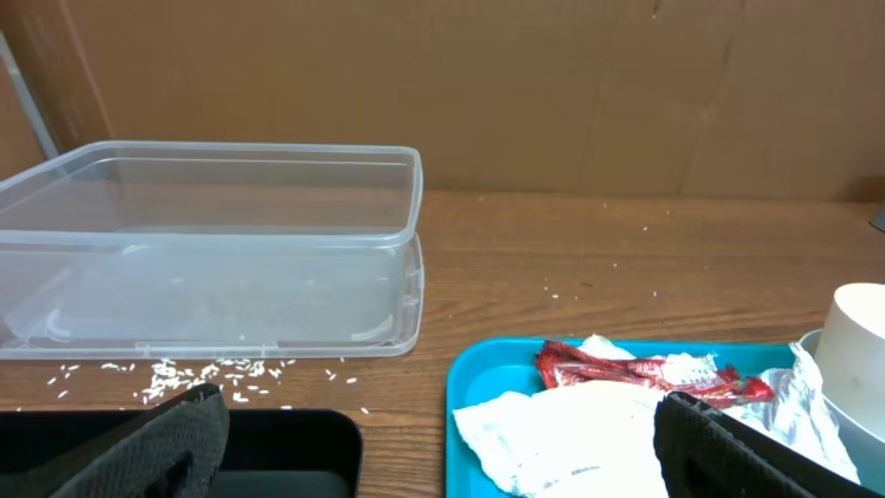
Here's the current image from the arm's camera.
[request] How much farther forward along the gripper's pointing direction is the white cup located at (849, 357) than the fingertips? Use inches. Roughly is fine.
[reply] 5
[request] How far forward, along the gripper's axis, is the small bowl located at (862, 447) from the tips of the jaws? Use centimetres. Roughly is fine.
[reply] 10
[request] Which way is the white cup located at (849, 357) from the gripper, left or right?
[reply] right
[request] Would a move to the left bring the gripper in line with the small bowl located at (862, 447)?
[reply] no
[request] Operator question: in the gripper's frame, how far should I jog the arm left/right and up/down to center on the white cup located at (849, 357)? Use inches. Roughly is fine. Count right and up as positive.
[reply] [9, -4]
